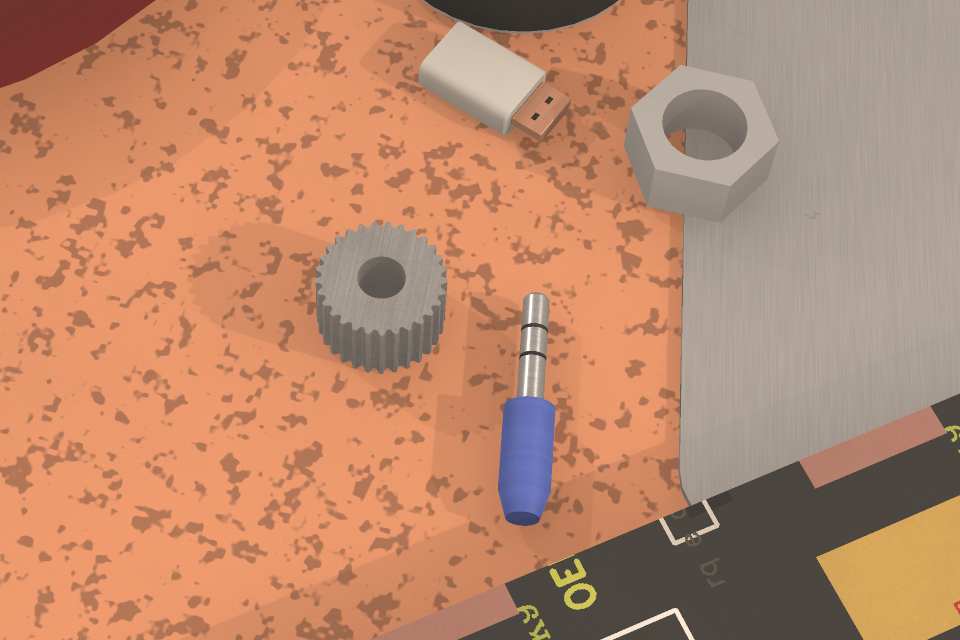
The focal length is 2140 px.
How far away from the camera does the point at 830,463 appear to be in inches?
18.76

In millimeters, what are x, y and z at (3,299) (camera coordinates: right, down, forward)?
(-114, -5, 512)

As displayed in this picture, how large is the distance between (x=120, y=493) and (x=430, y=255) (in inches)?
3.55

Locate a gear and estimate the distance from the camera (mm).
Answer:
[391, 277], 509 mm

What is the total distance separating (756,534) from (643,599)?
0.030 m

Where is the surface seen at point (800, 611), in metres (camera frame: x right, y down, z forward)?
(0.069, 0.062, 0.459)

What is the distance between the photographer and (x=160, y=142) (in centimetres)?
53.7

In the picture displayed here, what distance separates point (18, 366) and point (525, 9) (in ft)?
0.510

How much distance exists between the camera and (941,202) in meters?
0.537

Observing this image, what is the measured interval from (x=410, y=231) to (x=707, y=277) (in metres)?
0.075

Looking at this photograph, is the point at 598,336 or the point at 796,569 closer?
the point at 796,569

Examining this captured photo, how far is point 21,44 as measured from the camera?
1.729ft

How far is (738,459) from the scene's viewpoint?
49.9 cm

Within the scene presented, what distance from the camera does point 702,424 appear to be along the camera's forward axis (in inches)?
19.80

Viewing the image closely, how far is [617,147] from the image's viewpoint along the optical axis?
1.780 ft

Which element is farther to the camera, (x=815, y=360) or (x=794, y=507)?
(x=815, y=360)

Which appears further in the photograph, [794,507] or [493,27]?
[493,27]

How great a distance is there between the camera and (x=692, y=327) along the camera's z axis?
0.516 meters
